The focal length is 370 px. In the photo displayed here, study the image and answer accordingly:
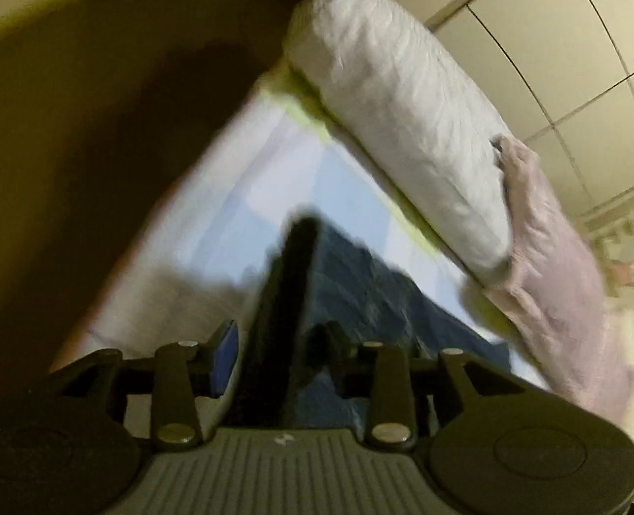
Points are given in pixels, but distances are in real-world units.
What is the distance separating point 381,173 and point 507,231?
27.1 centimetres

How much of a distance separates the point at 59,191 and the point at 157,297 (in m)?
0.728

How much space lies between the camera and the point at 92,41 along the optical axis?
3.000ft

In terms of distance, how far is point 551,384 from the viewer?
0.831 metres

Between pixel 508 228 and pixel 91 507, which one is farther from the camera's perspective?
pixel 508 228

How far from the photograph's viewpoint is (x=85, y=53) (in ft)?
2.902

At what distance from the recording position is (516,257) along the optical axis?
598 millimetres

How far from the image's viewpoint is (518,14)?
130.4 centimetres

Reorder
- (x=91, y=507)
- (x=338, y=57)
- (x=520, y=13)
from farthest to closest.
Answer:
(x=520, y=13) > (x=338, y=57) > (x=91, y=507)

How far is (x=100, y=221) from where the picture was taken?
802 millimetres

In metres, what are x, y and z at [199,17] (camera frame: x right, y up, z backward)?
(-0.486, 1.032, -1.280)

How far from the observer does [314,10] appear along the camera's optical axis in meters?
0.400

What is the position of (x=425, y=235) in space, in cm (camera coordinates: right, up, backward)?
(17.5, 3.5, -57.8)

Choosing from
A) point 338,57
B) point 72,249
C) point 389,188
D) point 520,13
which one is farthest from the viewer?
point 520,13

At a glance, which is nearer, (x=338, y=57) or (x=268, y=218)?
(x=268, y=218)

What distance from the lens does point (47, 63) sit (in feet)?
2.575

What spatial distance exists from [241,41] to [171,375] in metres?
1.666

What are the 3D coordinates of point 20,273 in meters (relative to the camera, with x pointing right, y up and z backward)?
(-0.659, -0.044, -0.629)

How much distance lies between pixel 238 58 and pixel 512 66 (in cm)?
137.5

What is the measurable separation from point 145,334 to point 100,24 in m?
1.300

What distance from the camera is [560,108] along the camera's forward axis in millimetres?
1608

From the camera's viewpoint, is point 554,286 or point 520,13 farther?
point 520,13

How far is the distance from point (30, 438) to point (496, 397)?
0.294ft
